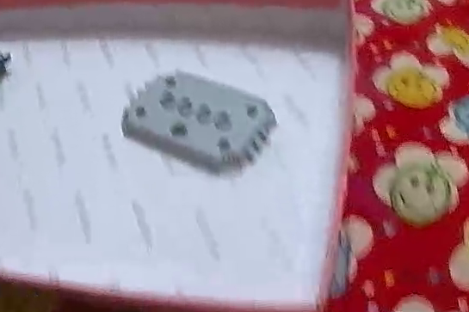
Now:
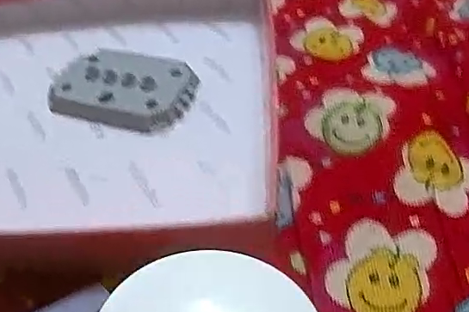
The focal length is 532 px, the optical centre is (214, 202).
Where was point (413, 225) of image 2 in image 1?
[460, 309]
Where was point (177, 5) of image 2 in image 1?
[262, 28]
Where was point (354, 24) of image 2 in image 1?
[440, 64]
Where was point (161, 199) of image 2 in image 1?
[222, 254]
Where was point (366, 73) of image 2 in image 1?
[444, 128]
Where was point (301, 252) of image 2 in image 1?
out of view
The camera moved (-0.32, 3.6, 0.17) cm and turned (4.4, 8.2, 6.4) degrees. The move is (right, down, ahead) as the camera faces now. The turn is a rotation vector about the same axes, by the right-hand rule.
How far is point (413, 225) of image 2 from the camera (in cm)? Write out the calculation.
Same point in image 1: (460, 309)
Lens distortion: too large to triangulate
Depth ≈ 18.5 cm
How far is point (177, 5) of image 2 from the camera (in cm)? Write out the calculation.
Same point in image 1: (262, 28)
Lens distortion: too large to triangulate
Depth ≈ 27.3 cm
